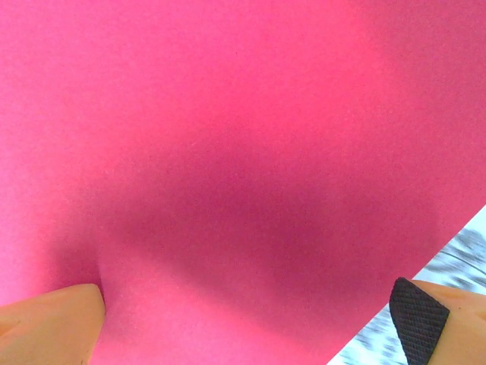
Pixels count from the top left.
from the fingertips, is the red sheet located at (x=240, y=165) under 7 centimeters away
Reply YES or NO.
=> YES.
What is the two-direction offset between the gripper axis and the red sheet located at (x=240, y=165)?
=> Left by 0.3 centimeters, up by 3.9 centimeters.
